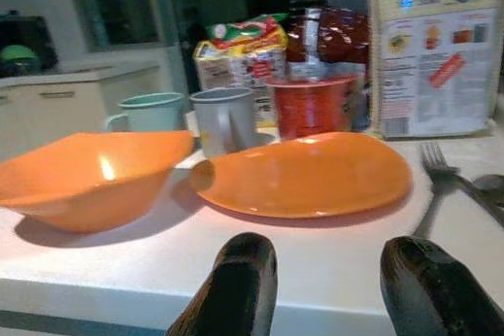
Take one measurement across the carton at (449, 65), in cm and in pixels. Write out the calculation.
Real span ≈ 14.4 cm
Edge pixels: (372, 65), (500, 65)
Span in pixels = 500 − 372 = 128 px
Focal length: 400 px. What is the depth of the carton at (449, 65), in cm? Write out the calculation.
Distance from the camera = focal length × real span / span in pixels = 400 × 14.4 / 128 = 45.0 cm
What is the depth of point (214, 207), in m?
0.371
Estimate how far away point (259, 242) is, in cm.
9.6
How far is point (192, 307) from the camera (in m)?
0.071
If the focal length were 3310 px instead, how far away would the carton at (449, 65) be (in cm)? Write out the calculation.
Distance from the camera = focal length × real span / span in pixels = 3310 × 14.4 / 128 = 372.4 cm
